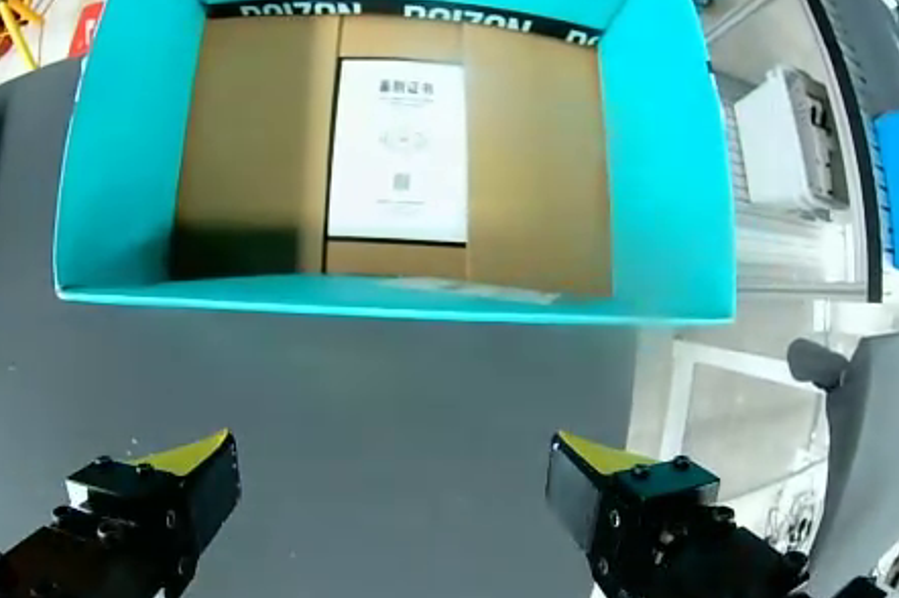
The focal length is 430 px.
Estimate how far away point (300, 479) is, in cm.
35.0
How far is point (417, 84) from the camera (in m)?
0.348
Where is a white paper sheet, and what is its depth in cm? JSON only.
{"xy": [399, 147], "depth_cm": 35.0}
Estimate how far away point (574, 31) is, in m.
0.327
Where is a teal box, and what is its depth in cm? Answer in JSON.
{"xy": [108, 112], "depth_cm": 22.3}
